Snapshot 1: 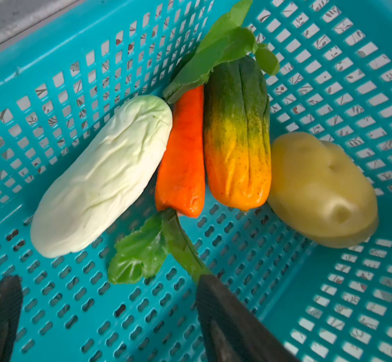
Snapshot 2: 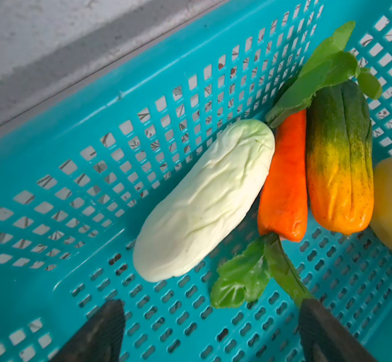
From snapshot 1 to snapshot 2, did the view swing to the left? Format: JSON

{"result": "yes"}

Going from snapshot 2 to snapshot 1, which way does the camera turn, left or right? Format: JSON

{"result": "right"}

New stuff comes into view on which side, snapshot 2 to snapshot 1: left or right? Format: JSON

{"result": "right"}

